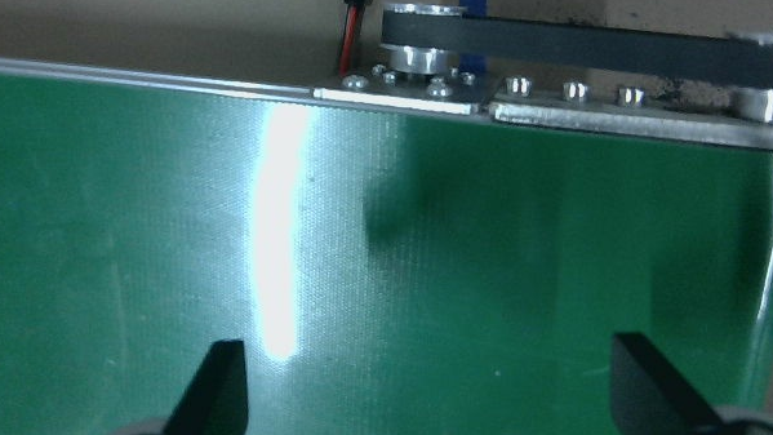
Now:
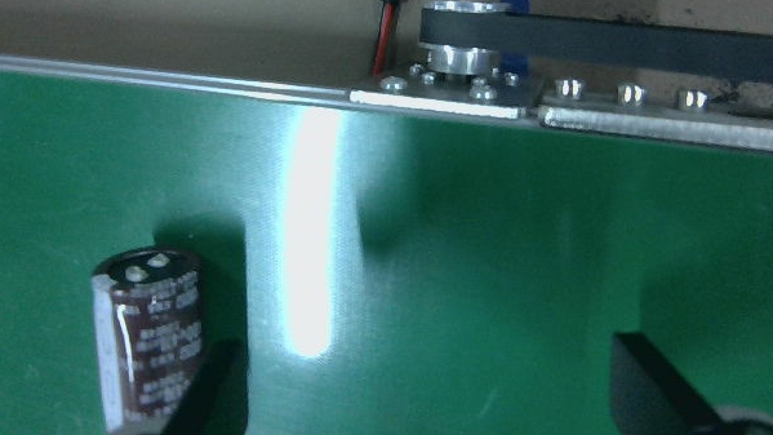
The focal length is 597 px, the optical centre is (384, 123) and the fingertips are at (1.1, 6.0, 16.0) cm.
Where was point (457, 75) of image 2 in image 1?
[417, 74]
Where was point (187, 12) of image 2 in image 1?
[157, 13]
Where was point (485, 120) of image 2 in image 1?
[441, 115]
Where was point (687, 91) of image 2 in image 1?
[626, 88]
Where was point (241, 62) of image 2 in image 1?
[210, 62]
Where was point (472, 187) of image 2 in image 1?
[430, 179]
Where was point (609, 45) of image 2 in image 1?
[561, 47]
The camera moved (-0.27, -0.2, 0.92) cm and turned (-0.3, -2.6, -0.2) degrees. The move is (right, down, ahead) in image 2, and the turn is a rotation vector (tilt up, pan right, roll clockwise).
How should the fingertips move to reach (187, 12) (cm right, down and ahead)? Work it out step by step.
In image 1: (157, 13)
Lens distortion: small
With the camera's turn undone = (157, 13) rotated by (0.3, 2.6, 0.2) degrees = (188, 11)
Shift in x = 188 - 187 = 1 px, too small to triangulate
Depth by eye ~ 24.6 cm
Right of the camera = (x - centre x) * depth / focal length = (187 - 384) * 24.6 / 597 = -8.1 cm
Down from the camera = (y - centre y) * depth / focal length = (12 - 123) * 24.6 / 597 = -4.6 cm
Offset = (right, down, depth) - fingertips = (-8.1, -4.6, 24.6) - (1.1, 6.0, 16.0) = (-9.2, -10.6, 8.6) cm
Between the fingers? no
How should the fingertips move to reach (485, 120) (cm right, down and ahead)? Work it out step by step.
In image 1: (441, 115)
Lens distortion: small
With the camera's turn undone = (441, 115) rotated by (0.3, 2.6, 0.2) degrees = (469, 112)
Shift in x = 469 - 485 = -16 px
Pixels from centre = 469 - 384 = 85 px
Depth = (focal length * move right - pixels from centre * move ahead) / shift = (597 * (-0.27) - 85 * 0.92) / (-16) = (-161.19 - 78.2) / (-16) = -239.39 / (-16) = 15.0 cm
Right of the camera = (x - centre x) * depth / focal length = (485 - 384) * 15.0 / 597 = 2.5 cm
Down from the camera = (y - centre y) * depth / focal length = (120 - 123) * 15.0 / 597 = -0.1 cm
Offset = (right, down, depth) - fingertips = (2.5, -0.1, 15.0) - (1.1, 6.0, 16.0) = (1.4, -6.1, -1.0) cm
Between the fingers? no
